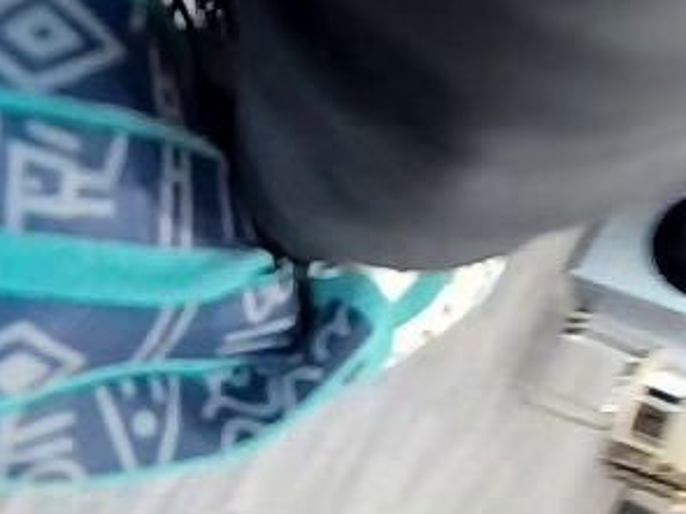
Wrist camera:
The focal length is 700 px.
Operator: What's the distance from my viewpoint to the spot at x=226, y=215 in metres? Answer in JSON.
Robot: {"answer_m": 0.072}
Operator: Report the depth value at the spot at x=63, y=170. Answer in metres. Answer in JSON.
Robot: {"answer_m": 0.059}
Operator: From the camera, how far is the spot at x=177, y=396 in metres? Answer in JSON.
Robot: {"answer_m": 0.074}
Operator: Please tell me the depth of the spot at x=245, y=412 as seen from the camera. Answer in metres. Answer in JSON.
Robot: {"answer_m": 0.078}
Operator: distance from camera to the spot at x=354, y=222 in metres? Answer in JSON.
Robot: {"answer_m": 0.074}
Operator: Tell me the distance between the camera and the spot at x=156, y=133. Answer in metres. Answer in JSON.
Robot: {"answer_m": 0.064}
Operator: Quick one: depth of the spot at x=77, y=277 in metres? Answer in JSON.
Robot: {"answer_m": 0.062}
